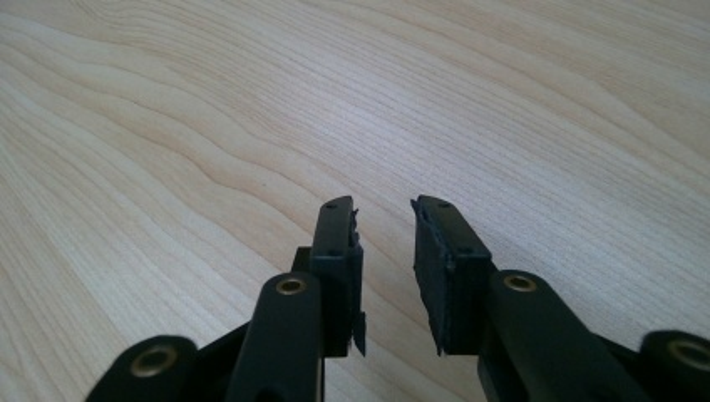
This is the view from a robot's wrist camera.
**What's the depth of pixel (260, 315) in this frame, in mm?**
62 millimeters.

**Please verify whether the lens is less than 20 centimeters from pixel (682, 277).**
Yes.

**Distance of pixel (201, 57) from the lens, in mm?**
194 millimeters.

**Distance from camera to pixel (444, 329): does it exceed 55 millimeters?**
Yes.

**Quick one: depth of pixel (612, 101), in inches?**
5.9 inches.

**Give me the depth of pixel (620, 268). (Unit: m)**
0.126 meters.

